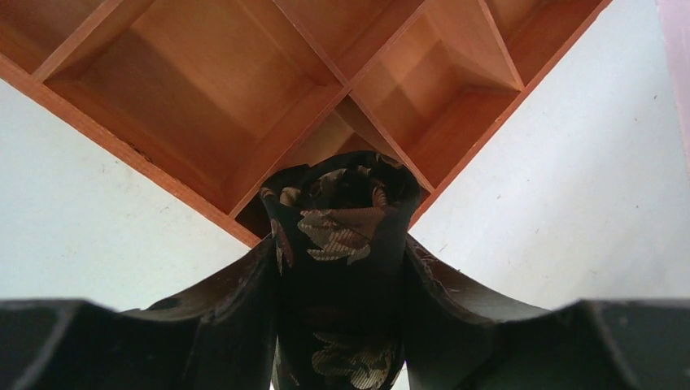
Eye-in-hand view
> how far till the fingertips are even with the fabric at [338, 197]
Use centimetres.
0.5 centimetres
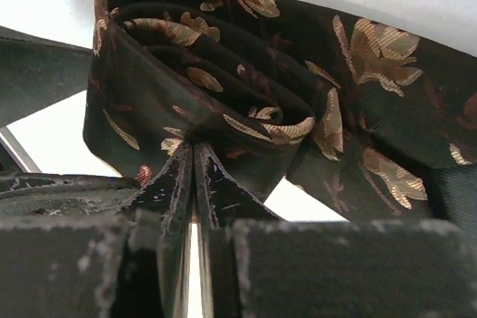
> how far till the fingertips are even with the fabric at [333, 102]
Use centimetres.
0.5 centimetres
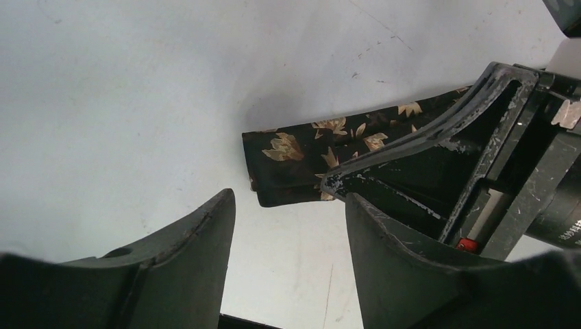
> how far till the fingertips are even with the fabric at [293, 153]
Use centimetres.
7.0 centimetres
